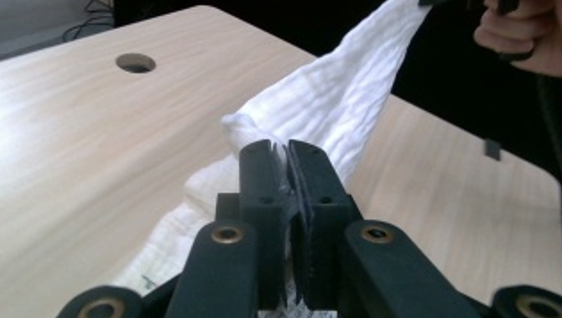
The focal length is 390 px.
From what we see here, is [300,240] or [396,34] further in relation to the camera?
[396,34]

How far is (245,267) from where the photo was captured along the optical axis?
0.06m

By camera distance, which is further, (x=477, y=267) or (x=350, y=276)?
(x=477, y=267)

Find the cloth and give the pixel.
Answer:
(338,109)

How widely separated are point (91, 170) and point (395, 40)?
0.27 metres

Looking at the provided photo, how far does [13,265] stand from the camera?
249 millimetres

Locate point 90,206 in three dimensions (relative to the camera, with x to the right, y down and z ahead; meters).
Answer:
(-0.155, 0.038, 0.301)

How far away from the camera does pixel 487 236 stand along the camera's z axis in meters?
0.41

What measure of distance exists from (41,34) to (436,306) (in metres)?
1.96

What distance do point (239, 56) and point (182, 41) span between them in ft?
0.28

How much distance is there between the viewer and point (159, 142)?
14.87 inches

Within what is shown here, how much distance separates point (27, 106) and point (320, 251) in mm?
388

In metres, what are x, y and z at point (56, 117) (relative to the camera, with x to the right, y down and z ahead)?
(-0.223, -0.041, 0.361)

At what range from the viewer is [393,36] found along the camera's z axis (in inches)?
9.98

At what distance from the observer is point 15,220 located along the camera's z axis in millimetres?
272

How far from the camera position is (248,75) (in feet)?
1.71

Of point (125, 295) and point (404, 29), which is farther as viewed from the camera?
point (404, 29)

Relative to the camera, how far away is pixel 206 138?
1.320ft
